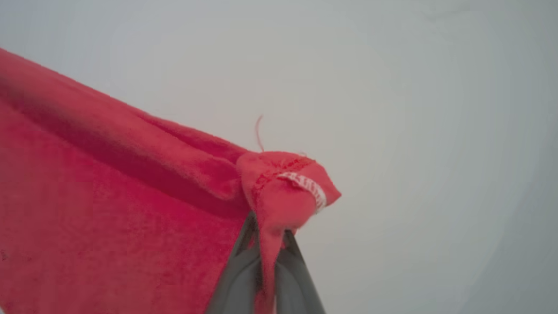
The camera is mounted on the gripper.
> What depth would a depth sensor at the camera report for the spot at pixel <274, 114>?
Around 36.7 centimeters.
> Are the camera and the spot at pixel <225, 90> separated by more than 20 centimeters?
Yes.
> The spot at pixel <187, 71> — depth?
Around 36.9 centimeters.
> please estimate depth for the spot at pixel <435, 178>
Around 34.5 centimeters.
